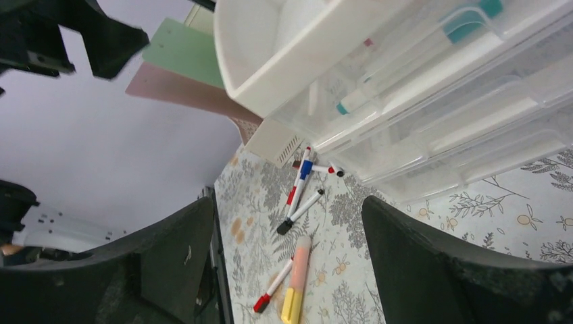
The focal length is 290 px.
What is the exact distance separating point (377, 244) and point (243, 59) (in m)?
0.188

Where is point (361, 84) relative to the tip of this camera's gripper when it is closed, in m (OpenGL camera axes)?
(0.052, 0.076, -0.057)

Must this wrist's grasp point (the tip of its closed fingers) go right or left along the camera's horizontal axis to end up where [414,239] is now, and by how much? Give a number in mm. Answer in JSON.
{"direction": "right", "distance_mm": 38}

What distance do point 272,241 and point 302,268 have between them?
11.1 cm

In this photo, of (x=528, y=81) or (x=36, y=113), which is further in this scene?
(x=36, y=113)

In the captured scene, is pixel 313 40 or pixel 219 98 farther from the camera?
pixel 219 98

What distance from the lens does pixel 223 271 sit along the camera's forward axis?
59.1 centimetres

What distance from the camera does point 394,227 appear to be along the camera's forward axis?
0.103 m

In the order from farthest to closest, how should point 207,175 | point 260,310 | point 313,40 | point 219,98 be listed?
point 207,175, point 219,98, point 260,310, point 313,40

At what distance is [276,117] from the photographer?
239 millimetres

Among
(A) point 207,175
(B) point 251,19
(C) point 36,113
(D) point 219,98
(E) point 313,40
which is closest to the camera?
(E) point 313,40

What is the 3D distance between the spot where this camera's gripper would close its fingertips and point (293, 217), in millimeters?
329

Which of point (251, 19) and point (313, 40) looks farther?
point (251, 19)

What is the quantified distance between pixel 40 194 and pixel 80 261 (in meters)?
0.950

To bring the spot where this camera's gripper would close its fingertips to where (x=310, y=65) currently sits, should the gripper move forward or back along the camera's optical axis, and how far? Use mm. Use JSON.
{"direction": "forward", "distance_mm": 42}

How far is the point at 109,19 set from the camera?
0.275m

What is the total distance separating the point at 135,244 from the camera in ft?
0.274

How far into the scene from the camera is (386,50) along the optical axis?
18.2cm

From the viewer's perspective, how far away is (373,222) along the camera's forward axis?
0.129 meters

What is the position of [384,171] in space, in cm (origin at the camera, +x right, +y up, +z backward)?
(9.1, -0.6, -27.9)

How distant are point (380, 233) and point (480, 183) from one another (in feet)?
0.716

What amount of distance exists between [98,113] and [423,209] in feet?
2.529

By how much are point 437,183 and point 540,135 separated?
0.096 meters

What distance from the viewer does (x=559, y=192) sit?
0.230 metres

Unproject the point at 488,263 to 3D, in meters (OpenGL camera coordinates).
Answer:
(0.042, -0.021, -0.061)

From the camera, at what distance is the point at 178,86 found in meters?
0.527

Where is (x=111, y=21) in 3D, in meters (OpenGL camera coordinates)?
(-0.169, 0.137, -0.274)
